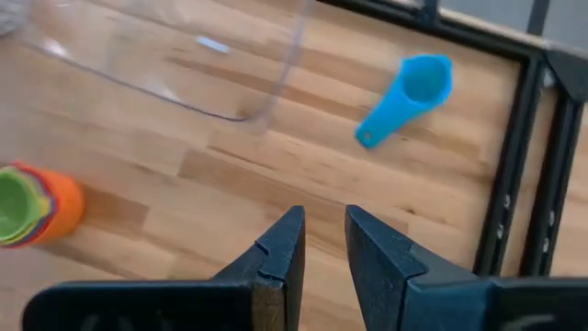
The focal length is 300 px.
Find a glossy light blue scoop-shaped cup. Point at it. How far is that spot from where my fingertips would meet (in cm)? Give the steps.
Where the fingertips would meet: at (328, 217), depth ≈ 10.9 cm
Glossy light blue scoop-shaped cup: at (419, 91), depth ≈ 35.5 cm
Ahead = object depth − fingertip depth = 35.5 − 10.9 = 24.6 cm
Right of the fingertips ≈ 13.3 cm
Down from the fingertips ≈ -10.8 cm
Distance = √(ahead² + right² + down²) = √(24.6² + 13.3² + (-10.8)²) = 30.0 cm
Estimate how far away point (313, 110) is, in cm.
37.8
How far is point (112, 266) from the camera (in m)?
0.35
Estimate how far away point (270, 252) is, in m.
0.07
